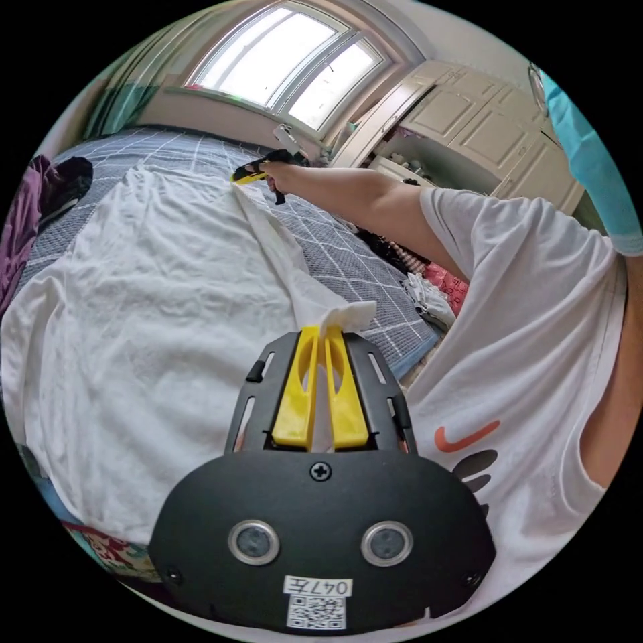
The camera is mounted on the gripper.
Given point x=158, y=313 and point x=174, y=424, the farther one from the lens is point x=158, y=313.
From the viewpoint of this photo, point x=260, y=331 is 9 inches away.
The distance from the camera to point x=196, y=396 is 5 inches.
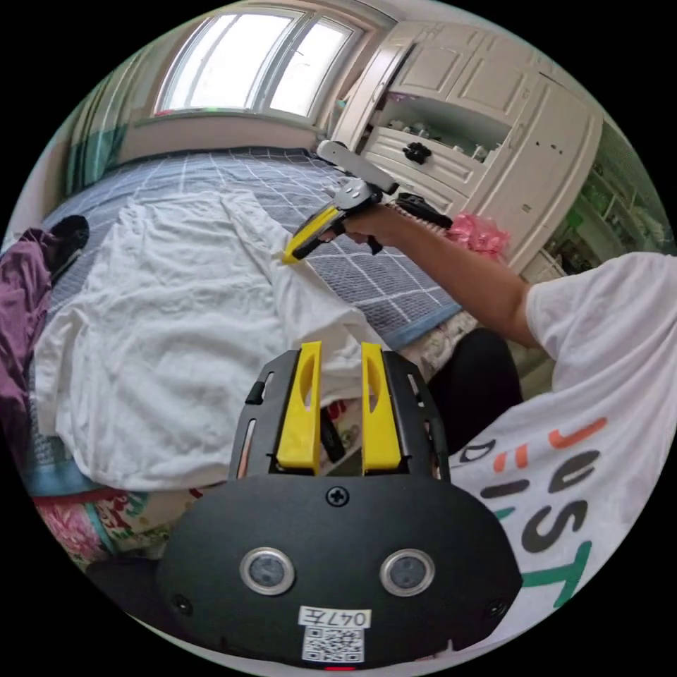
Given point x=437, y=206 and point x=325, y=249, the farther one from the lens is point x=437, y=206.
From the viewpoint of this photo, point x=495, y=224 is 31 inches away.
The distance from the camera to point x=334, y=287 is 16 inches.
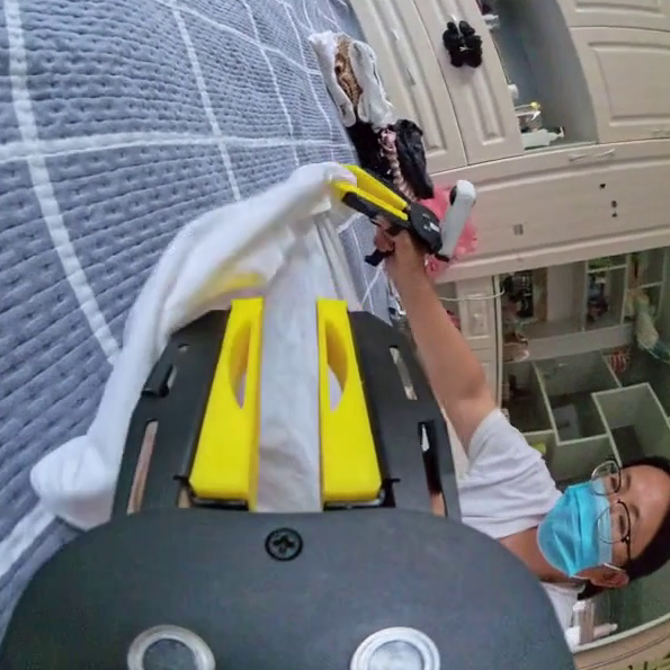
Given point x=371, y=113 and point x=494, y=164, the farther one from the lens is point x=494, y=164.
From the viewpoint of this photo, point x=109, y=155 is 6 inches away.
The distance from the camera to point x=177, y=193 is 9 inches.
